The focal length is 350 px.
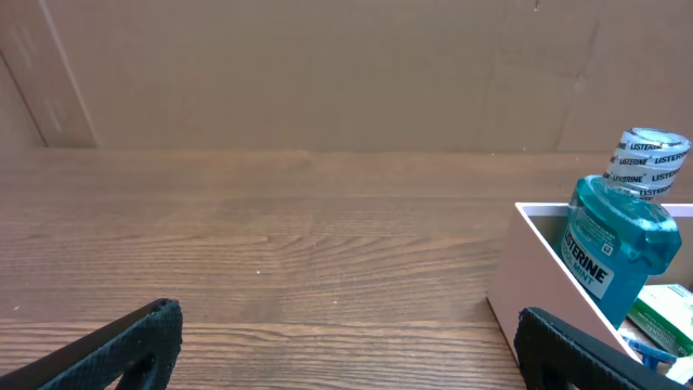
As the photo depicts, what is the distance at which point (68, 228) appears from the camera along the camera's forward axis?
1.346 ft

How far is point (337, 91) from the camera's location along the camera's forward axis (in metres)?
0.56

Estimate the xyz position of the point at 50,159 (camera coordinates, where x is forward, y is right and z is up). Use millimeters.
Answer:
(573, -490, 60)

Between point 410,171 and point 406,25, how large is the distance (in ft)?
0.71

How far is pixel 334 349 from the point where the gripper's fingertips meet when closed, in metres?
0.20

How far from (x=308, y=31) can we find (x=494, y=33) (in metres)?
0.28

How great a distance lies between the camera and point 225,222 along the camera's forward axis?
1.387 ft

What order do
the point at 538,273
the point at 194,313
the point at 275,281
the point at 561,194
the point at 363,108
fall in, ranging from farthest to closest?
the point at 363,108
the point at 561,194
the point at 275,281
the point at 194,313
the point at 538,273

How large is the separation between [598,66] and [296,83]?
0.47 metres

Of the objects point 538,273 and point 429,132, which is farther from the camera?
point 429,132

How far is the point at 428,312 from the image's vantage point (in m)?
0.31

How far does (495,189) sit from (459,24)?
246 millimetres

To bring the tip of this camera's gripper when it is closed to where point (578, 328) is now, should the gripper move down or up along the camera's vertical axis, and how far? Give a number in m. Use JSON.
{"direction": "down", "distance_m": 0.041}

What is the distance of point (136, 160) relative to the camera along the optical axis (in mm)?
573

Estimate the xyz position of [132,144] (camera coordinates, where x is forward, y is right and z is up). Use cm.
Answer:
(60.4, -37.2, 8.9)

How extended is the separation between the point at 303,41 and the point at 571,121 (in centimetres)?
46.2

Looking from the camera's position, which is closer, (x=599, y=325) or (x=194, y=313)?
(x=599, y=325)

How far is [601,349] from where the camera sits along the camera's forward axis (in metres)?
0.07

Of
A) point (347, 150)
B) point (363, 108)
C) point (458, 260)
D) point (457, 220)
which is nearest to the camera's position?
point (458, 260)

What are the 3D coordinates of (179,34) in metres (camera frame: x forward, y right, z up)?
(0.513, -0.248, 0.238)

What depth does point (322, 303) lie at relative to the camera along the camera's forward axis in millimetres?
316

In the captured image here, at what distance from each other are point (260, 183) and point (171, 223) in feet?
0.44

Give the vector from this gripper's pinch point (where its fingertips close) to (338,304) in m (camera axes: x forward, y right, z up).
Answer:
(0.220, -0.007, -0.064)

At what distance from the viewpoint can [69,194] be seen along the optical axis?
0.48 meters

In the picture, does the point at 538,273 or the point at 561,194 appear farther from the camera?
the point at 561,194

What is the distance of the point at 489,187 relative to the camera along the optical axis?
506mm

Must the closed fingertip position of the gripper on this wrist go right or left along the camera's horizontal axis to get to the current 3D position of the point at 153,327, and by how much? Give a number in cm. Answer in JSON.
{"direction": "left", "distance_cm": 4.5}
